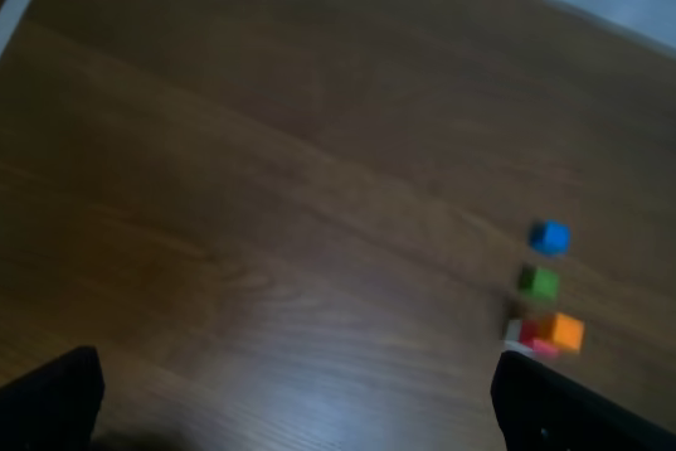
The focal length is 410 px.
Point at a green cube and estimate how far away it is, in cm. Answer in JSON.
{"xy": [540, 279], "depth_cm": 43.3}
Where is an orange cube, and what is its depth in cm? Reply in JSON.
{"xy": [559, 326], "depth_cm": 36.8}
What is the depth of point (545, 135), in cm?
52.5
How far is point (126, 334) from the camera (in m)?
0.39
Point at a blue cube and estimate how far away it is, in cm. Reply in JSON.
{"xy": [550, 232], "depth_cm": 45.3}
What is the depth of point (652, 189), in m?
0.52
